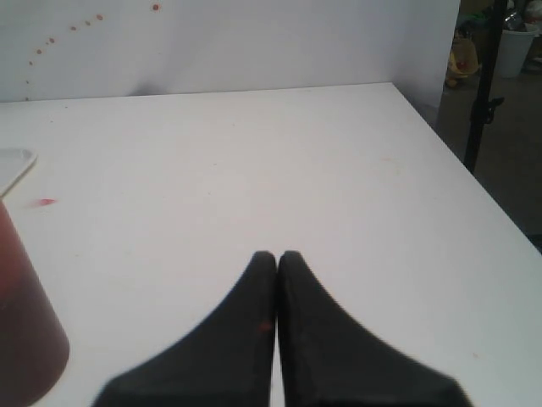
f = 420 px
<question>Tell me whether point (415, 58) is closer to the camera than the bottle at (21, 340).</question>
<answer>No</answer>
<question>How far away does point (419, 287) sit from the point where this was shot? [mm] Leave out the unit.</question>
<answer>348</answer>
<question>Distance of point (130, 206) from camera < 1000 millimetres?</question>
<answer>Yes</answer>
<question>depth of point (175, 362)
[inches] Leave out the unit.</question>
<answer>2.5</answer>
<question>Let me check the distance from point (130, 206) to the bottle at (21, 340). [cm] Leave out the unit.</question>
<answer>20.9</answer>
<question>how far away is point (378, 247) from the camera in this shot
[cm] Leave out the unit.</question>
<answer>38.9</answer>
